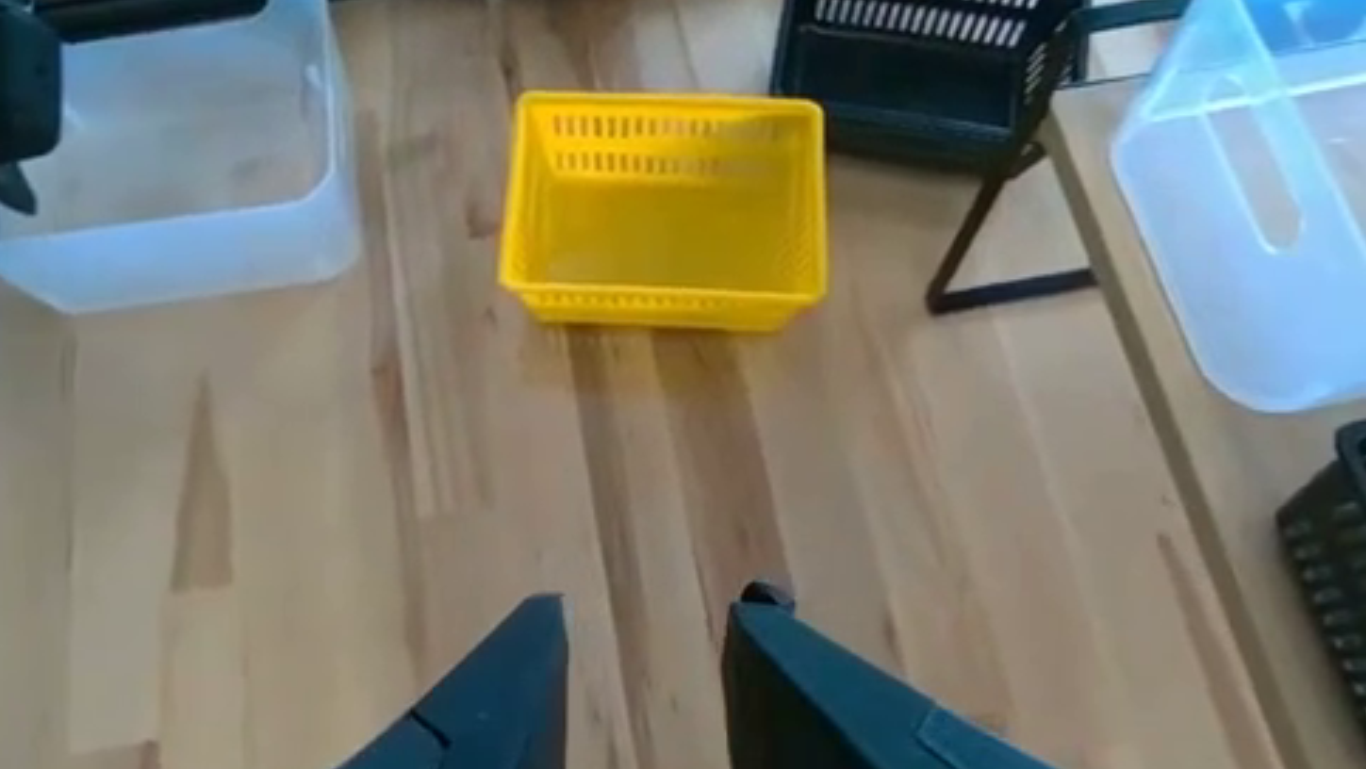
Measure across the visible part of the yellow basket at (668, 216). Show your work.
Real size ≈ 15.3 cm
Edges: (508, 206), (825, 216)
Size in the image = √((825 - 508)² + (216 - 206)²) = 317 px
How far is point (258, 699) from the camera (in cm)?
43.5
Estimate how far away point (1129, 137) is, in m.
0.325
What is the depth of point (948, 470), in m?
0.456
